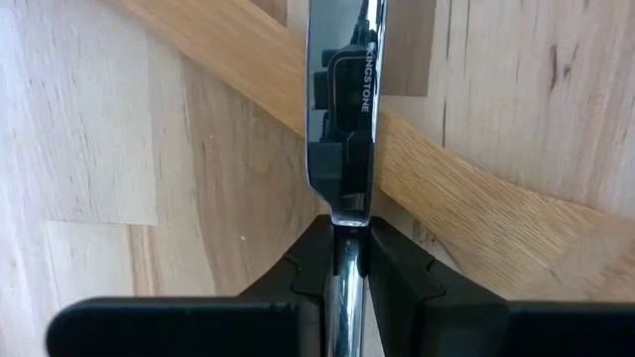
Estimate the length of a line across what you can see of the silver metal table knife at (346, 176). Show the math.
Actual size ~ 1.8 cm
Edges: (308, 174), (372, 179)
Size in the image = sqrt((372 - 308)**2 + (179 - 174)**2) = 64 px
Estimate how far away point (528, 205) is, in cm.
10.2
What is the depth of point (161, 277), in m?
0.120
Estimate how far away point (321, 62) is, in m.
0.083
